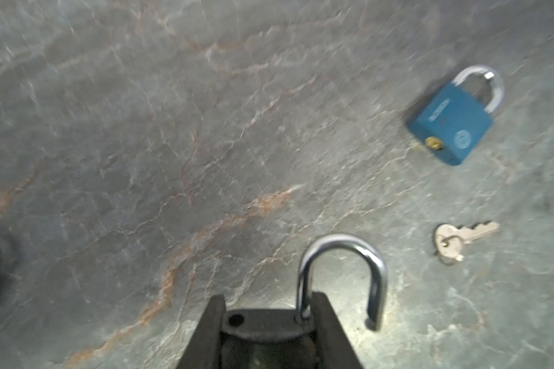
Q1. Tell me which way the blue padlock should move sideways to be centred in the frame.
A) left
B) right
A1. A)

Q2. Is the blue padlock down or up from the small key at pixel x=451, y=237, going by the image?
A) up
B) down
A2. A)

Q3. Would the small key need to be nudged right or left to be horizontally centred in the image?
A) right
B) left
A3. B)

